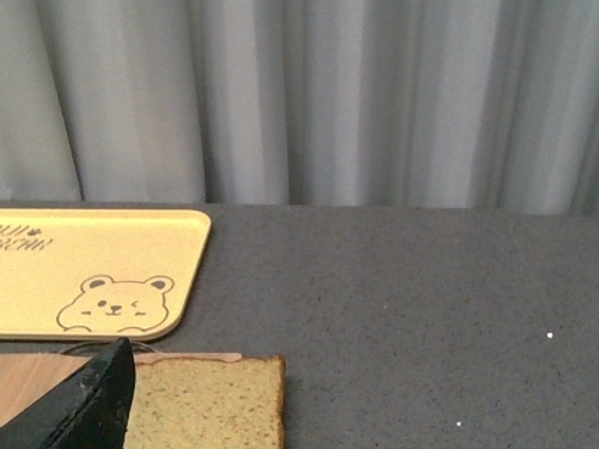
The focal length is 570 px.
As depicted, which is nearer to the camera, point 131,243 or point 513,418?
point 513,418

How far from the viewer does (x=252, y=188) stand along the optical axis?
0.751m

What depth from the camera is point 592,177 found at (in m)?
0.736

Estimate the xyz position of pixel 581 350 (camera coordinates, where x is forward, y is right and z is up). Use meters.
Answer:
(0.501, 0.251, -0.113)

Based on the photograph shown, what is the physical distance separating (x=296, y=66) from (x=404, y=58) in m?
0.131

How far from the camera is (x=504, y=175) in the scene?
758 millimetres

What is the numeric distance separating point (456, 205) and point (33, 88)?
21.16 inches

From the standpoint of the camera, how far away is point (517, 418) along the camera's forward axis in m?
0.437

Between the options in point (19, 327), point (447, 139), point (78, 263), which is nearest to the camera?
point (19, 327)

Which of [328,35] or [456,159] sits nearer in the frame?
[328,35]

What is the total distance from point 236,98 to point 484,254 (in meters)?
0.343

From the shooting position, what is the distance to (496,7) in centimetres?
61.2

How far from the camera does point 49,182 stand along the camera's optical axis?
749 millimetres

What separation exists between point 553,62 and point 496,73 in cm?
7.1

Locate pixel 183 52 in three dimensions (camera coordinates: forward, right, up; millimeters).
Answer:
(667, -135, 201)

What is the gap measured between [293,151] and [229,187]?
98mm

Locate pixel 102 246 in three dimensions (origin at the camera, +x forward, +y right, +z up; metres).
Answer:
(0.661, -0.225, -0.025)

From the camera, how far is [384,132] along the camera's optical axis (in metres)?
0.731

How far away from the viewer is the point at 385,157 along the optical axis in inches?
29.57

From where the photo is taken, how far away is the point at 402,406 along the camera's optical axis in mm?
449

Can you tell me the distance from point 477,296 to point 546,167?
244mm

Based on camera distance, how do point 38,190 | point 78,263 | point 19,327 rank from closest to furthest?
point 19,327, point 78,263, point 38,190

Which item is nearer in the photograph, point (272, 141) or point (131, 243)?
point (131, 243)
